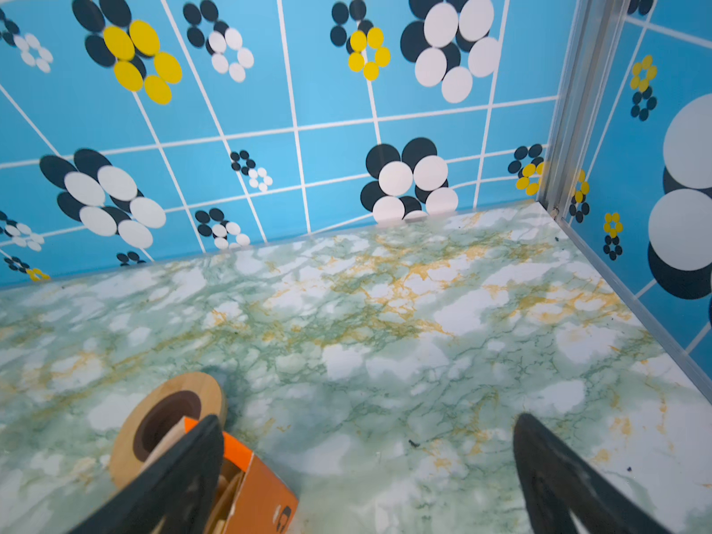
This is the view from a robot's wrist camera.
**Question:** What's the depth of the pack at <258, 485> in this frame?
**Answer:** ~17.2 centimetres

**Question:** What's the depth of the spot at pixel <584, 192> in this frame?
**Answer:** ~42.4 centimetres

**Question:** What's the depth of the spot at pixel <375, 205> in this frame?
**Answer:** ~50.9 centimetres

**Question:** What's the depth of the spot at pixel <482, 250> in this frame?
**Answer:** ~40.0 centimetres

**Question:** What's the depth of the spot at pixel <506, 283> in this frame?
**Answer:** ~35.3 centimetres

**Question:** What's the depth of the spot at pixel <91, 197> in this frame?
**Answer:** ~50.8 centimetres

